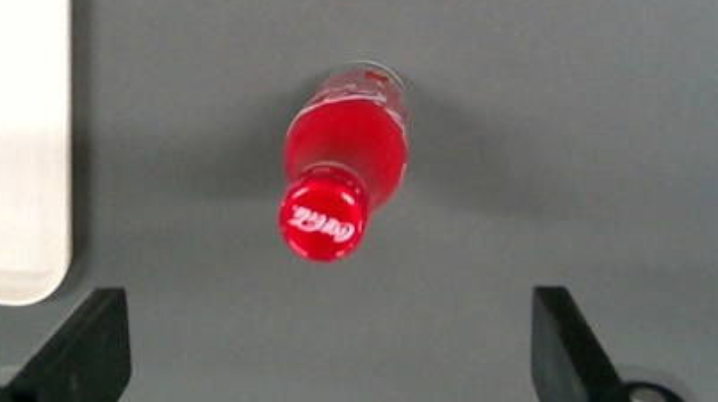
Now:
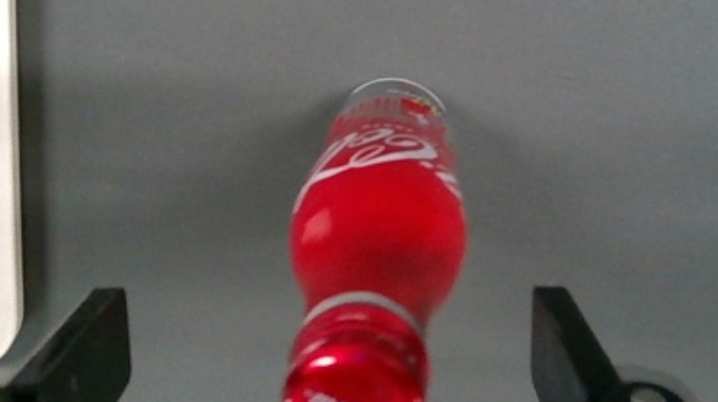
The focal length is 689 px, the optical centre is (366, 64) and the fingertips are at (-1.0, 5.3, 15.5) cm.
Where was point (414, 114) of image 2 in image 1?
[374, 81]
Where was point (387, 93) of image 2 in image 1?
[356, 68]
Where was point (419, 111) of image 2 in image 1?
[379, 79]
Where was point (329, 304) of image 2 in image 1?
[309, 167]
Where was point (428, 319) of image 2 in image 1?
[374, 194]
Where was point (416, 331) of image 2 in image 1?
[365, 189]
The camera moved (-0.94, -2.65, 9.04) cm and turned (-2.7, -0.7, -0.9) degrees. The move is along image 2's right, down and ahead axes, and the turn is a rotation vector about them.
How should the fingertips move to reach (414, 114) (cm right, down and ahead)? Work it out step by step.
Same point in image 1: (374, 81)
Lens distortion: small
Without the rotation = (374, 81) rotated by (2.7, 0.7, 0.9) degrees = (382, 49)
Shift in y = 49 - 114 = -65 px
Pixels from centre = 49 - 64 = -15 px
Depth = (focal length × move down - pixels from centre × move ahead) / shift = (689 × (-2.65) - (-15) × 9.04) / (-65) = (-1825.85 - (-135.6)) / (-65) = -1690.25 / (-65) = 26.0 cm
Right of the camera = (x - centre x) × depth / focal length = (414 - 366) × 26.0 / 689 = 1.8 cm
Down from the camera = (y - centre y) × depth / focal length = (114 - 64) × 26.0 / 689 = 1.9 cm
From the fingertips = (right, down, depth) - fingertips = (1.8, 1.9, 26.0) - (-1.0, 5.3, 15.5) = (2.8, -3.4, 10.5) cm
Between the fingers? no
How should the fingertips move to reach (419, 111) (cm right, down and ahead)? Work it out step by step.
Same point in image 1: (379, 79)
Lens distortion: small
Without the rotation = (379, 79) rotated by (2.7, 0.7, 0.9) degrees = (387, 47)
Shift in y = 47 - 111 = -64 px
Pixels from centre = 47 - 64 = -17 px
Depth = (focal length × move down - pixels from centre × move ahead) / shift = (689 × (-2.65) - (-17) × 9.04) / (-64) = (-1825.85 - (-153.68)) / (-64) = -1672.17 / (-64) = 26.1 cm
Right of the camera = (x - centre x) × depth / focal length = (419 - 366) × 26.1 / 689 = 2.0 cm
Down from the camera = (y - centre y) × depth / focal length = (111 - 64) × 26.1 / 689 = 1.8 cm
From the fingertips = (right, down, depth) - fingertips = (2.0, 1.8, 26.1) - (-1.0, 5.3, 15.5) = (3.0, -3.5, 10.6) cm
Between the fingers? no
